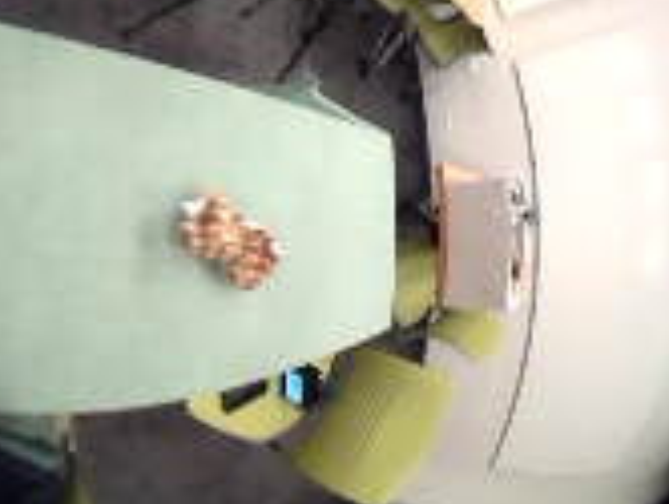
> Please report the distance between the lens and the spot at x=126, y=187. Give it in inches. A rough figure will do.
The depth is 11in.
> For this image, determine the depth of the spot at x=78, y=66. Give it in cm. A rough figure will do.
Depth: 21cm.
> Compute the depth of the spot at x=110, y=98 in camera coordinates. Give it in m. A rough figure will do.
0.25m.
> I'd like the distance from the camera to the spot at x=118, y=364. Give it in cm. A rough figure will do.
The camera is 31cm from the spot at x=118, y=364.
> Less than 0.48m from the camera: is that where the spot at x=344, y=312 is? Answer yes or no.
no
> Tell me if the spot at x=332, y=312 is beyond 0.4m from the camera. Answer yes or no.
yes
